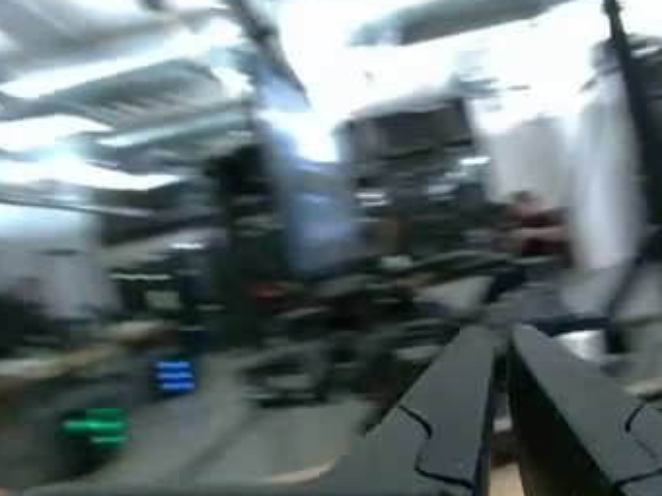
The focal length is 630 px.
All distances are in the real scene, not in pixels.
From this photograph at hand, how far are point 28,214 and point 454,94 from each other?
3.726 m

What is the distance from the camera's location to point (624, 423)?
0.214 feet

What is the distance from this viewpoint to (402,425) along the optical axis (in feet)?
0.233

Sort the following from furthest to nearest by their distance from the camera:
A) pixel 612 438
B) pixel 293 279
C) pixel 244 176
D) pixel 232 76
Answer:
1. pixel 232 76
2. pixel 244 176
3. pixel 293 279
4. pixel 612 438

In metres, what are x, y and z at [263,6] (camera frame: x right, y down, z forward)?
(-0.439, -1.645, 4.377)

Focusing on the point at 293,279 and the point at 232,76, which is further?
the point at 232,76

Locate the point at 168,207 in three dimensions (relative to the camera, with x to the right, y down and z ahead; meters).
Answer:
(-1.422, -0.372, 5.961)

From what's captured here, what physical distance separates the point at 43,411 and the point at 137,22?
9.402ft

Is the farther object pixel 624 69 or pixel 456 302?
pixel 456 302

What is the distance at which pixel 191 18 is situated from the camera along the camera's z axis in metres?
4.387

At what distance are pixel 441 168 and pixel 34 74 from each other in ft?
10.021

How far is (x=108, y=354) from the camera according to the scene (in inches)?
223.24

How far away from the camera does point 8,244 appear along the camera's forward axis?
556.1cm

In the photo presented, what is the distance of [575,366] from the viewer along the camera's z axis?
0.083 m

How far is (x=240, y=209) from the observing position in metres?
1.298

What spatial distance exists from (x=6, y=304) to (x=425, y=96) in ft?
12.132

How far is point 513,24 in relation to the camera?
5.142 meters

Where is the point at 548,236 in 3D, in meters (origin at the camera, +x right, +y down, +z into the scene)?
(1.817, -0.098, 5.071)

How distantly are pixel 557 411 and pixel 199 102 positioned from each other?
18.234 ft

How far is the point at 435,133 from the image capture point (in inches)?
207.89

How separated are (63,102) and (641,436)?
17.991 feet

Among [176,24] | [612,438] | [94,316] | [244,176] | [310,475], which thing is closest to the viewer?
[612,438]

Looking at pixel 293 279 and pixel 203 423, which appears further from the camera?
pixel 203 423
